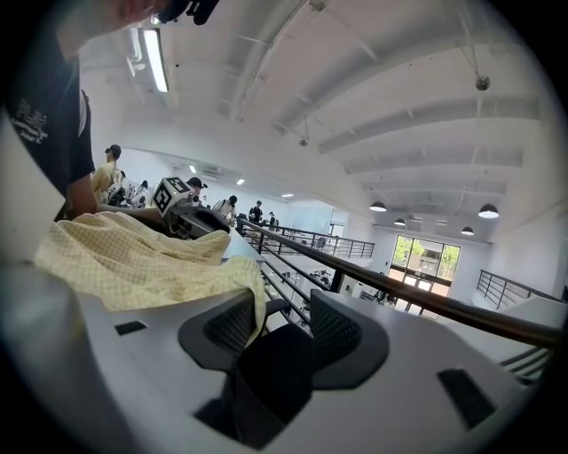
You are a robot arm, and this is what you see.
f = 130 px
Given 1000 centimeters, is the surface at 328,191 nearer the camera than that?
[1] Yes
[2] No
[1] Yes
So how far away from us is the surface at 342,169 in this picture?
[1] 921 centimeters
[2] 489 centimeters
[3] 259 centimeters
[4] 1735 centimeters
[2] 489 centimeters
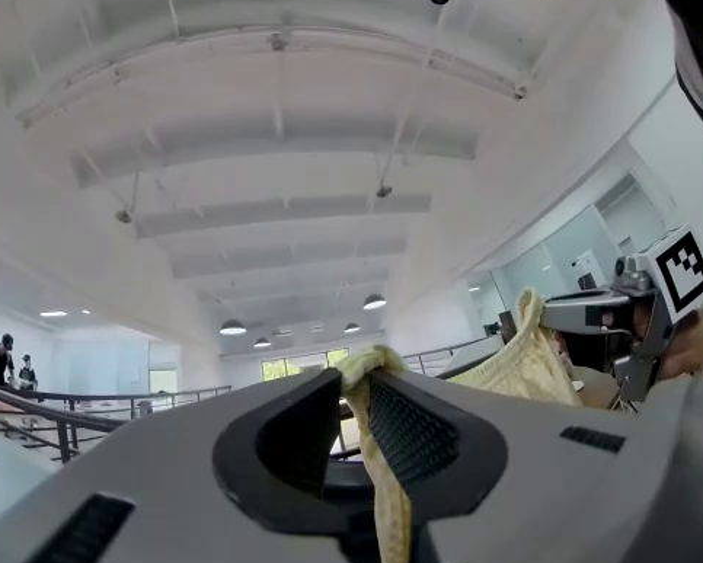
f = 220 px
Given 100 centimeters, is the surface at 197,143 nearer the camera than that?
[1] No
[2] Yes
[1] No
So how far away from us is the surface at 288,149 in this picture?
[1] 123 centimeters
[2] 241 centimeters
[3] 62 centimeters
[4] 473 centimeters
[2] 241 centimeters
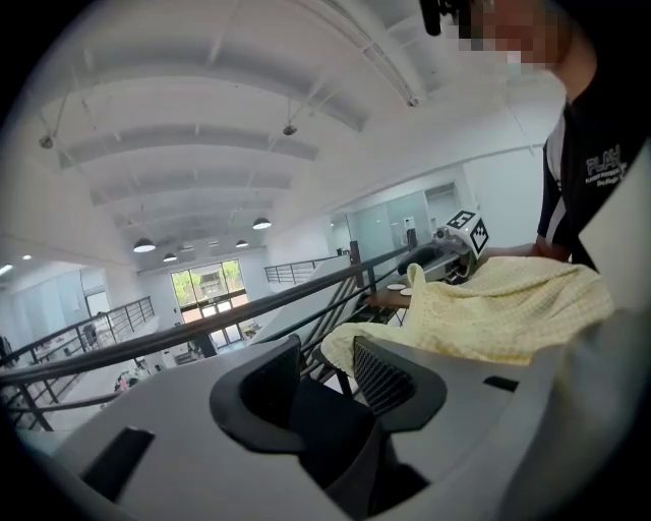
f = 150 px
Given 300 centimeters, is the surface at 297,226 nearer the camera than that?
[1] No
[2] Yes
[1] No
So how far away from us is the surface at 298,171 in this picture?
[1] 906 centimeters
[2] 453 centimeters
[2] 453 centimeters
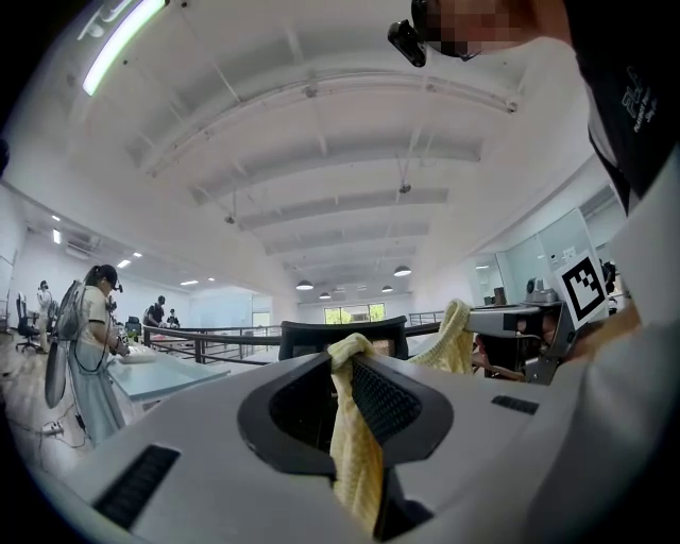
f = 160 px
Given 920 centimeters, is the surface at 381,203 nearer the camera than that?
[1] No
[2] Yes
[2] Yes
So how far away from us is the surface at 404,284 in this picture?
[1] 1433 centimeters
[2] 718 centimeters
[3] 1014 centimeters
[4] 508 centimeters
[2] 718 centimeters
